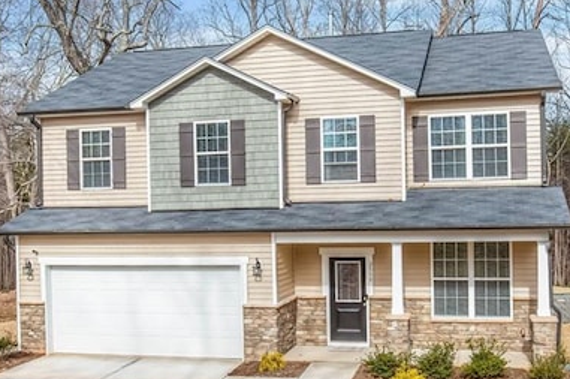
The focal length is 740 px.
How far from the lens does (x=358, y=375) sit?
1315cm

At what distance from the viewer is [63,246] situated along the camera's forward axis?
15.8 m

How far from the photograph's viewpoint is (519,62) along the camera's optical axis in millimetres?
16484

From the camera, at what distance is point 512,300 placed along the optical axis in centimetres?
1508

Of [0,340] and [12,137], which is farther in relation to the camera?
[12,137]

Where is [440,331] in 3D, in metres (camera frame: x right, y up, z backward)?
(3.19, -2.91, -15.24)

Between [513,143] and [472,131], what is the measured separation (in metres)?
0.88

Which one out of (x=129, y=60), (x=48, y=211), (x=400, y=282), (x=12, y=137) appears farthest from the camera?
(x=12, y=137)

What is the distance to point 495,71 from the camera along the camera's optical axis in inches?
637

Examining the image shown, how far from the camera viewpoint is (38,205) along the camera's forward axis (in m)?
17.6

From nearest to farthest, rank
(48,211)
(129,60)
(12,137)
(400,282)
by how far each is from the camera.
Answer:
(400,282) < (48,211) < (129,60) < (12,137)

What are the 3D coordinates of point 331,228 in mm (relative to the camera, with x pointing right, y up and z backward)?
(899, -755, -14388)

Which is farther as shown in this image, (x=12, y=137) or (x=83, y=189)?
(x=12, y=137)

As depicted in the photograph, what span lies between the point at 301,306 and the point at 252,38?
599 centimetres

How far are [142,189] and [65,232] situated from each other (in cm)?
216

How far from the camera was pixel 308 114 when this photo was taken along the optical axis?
1618cm

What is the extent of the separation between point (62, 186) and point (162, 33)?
1908cm

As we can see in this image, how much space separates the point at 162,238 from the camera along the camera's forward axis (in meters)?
15.3

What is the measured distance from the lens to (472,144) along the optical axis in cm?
1572

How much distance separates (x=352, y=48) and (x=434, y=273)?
628 cm

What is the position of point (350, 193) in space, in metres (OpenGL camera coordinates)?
(1.41, -0.10, -15.92)

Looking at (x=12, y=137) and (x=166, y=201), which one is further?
(x=12, y=137)

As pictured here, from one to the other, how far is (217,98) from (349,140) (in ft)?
9.77
